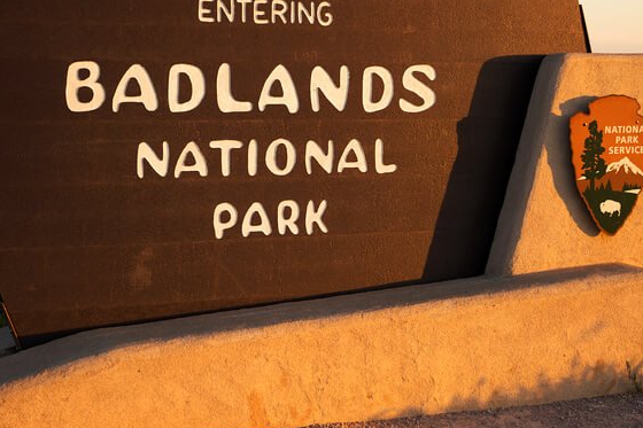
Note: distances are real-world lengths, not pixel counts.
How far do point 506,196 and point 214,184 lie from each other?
1.82 metres

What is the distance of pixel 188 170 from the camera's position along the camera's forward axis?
5303 millimetres

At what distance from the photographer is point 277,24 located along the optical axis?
5421mm

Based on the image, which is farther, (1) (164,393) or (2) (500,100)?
(2) (500,100)

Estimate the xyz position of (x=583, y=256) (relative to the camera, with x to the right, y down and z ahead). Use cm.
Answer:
(162, 26, 590)

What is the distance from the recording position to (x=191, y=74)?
5.28 meters

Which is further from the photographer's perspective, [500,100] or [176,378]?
[500,100]

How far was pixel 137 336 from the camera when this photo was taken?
493 centimetres

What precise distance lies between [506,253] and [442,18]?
4.80 ft

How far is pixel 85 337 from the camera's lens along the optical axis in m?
5.03

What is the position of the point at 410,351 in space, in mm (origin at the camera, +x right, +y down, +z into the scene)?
(480, 741, 5197)

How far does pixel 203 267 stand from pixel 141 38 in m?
1.29

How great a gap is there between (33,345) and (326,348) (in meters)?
1.54

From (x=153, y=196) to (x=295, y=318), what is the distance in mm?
1028

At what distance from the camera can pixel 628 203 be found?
5.95 meters

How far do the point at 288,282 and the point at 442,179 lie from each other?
3.69 ft

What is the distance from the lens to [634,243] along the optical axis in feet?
19.8

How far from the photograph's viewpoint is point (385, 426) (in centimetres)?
510

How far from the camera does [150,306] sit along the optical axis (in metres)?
5.31

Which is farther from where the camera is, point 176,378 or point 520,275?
point 520,275

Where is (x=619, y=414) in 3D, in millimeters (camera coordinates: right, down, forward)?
(1637, 1104, 5262)
